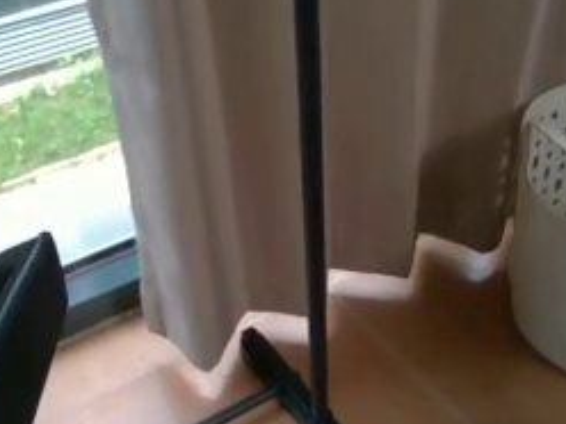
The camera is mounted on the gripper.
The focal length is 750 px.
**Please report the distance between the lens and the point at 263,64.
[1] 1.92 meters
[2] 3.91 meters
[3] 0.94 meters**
3

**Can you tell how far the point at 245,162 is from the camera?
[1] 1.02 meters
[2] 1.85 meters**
1

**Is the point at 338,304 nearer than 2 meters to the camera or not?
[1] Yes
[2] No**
1

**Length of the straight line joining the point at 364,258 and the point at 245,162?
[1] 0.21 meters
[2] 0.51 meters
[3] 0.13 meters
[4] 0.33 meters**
4

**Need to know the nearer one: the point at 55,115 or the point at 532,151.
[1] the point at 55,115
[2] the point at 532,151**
2

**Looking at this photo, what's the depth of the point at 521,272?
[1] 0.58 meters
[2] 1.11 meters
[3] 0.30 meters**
2

